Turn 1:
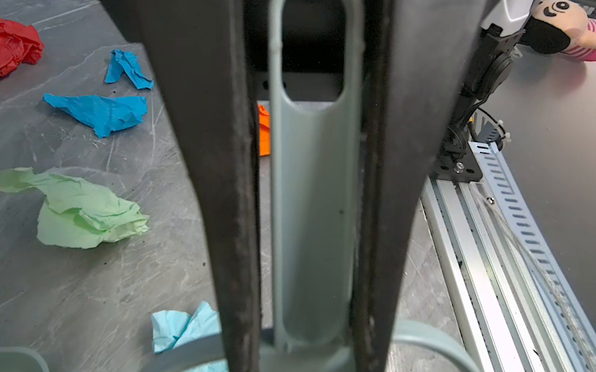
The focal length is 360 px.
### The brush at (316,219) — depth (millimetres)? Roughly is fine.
It's 81 millimetres away.

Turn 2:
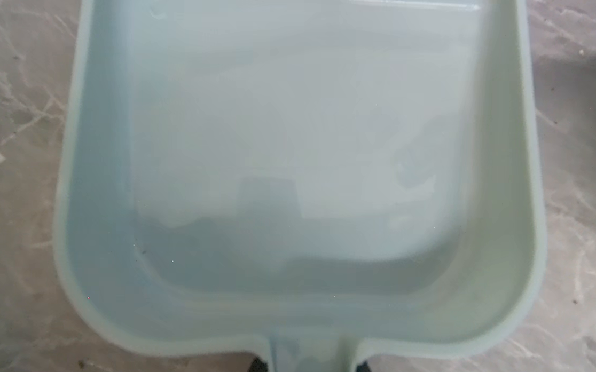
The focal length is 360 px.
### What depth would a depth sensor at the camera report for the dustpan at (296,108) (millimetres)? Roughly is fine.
Roughly 115 millimetres from the viewpoint.

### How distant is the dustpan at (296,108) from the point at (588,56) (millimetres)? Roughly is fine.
About 113 millimetres, straight-line.

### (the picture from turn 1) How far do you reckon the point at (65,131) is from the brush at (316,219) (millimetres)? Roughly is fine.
I'd say 373 millimetres.

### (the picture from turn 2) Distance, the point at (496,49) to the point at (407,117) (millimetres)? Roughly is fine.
About 37 millimetres apart.

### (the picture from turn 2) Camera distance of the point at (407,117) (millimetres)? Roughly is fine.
Depth: 115 millimetres.

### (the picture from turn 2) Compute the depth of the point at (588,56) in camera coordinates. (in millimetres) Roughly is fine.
129 millimetres.

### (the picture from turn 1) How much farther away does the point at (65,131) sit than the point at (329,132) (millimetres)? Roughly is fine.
The point at (65,131) is farther by 289 millimetres.

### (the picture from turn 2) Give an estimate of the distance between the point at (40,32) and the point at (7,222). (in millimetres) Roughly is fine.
58 millimetres

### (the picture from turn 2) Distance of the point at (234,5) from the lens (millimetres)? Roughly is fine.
Looks like 117 millimetres.

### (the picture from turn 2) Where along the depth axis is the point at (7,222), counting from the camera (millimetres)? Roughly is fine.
Depth: 111 millimetres.

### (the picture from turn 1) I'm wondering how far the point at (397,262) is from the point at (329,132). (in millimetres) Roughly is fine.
Just about 28 millimetres.

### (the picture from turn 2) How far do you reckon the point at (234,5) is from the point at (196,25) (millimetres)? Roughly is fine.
Around 14 millimetres.

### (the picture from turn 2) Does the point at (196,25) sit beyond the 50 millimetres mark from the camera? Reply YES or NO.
YES

